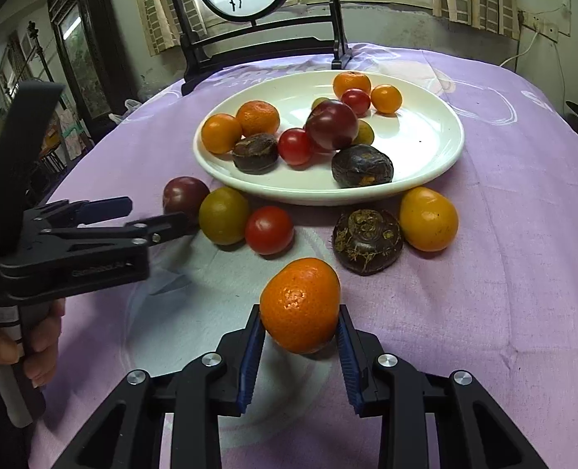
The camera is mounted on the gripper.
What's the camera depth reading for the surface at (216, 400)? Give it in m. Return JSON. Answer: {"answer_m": 0.060}
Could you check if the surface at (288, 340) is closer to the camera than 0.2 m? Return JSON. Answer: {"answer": true}
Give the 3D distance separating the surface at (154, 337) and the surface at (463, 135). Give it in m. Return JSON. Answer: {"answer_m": 0.276}
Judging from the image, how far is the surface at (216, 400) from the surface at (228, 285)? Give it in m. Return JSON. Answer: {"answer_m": 0.100}
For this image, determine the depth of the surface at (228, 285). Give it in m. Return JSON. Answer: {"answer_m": 0.158}
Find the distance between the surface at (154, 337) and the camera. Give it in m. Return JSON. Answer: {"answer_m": 0.141}
